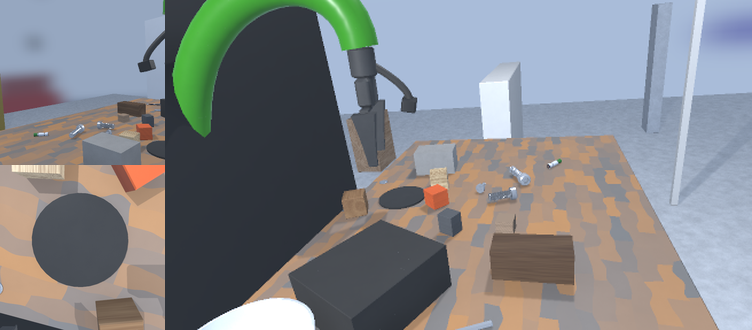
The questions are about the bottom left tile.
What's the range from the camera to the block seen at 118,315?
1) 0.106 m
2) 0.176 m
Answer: 2)
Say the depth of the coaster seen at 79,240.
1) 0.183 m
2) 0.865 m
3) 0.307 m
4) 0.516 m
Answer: 1)
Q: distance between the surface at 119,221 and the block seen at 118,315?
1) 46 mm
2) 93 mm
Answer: 2)
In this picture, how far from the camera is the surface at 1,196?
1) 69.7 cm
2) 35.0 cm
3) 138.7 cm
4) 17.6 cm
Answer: 4)
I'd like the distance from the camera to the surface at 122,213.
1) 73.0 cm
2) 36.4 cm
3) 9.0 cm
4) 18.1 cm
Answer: 4)
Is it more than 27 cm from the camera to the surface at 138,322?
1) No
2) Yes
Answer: 1)
